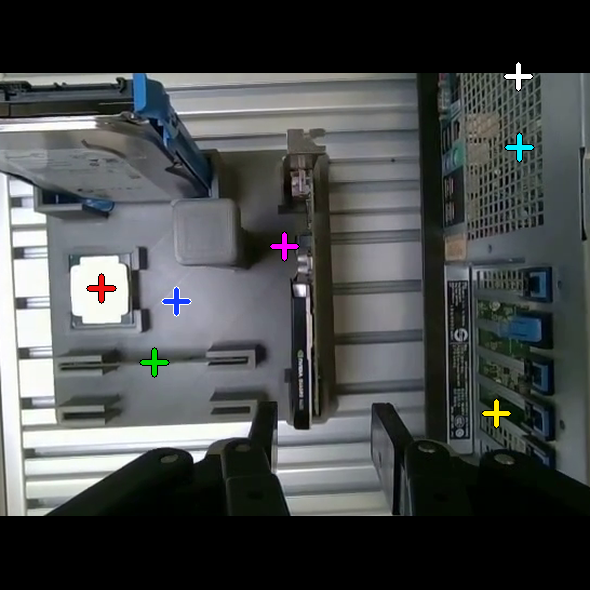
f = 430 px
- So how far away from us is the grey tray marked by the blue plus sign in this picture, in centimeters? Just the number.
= 32.6
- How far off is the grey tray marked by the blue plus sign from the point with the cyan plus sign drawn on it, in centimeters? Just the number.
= 24.6
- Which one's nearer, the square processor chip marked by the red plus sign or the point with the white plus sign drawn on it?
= point with the white plus sign drawn on it
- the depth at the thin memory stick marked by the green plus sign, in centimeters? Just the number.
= 32.7
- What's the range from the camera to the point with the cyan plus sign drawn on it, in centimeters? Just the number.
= 20.7
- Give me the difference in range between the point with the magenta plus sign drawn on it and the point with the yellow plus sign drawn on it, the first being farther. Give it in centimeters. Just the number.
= 4.6
